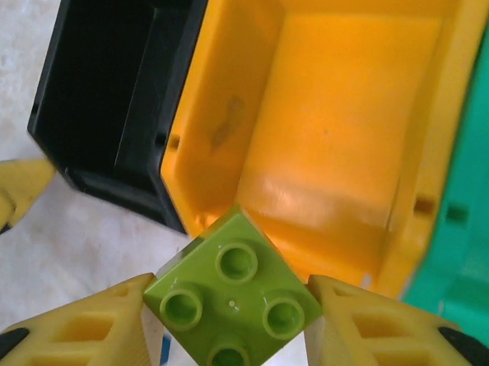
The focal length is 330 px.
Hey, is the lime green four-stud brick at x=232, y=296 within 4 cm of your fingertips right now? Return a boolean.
True
